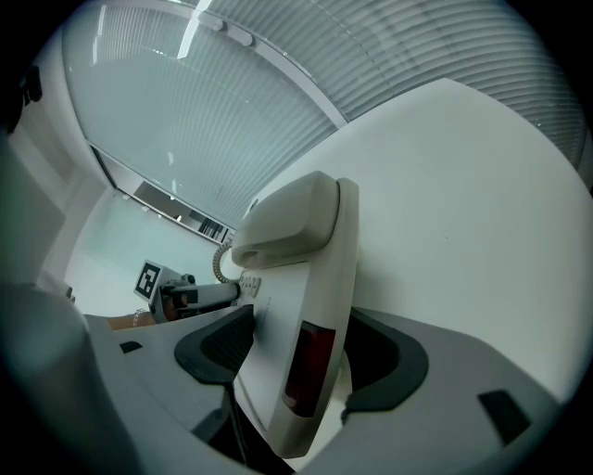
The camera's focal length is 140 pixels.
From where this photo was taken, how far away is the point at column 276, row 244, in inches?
4.0 in

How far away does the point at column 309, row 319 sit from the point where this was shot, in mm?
80 mm

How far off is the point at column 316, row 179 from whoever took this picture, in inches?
3.7 in

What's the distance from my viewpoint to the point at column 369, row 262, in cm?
13.2 cm

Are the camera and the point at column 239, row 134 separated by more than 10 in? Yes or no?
Yes

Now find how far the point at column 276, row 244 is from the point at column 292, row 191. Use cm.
4.1 cm

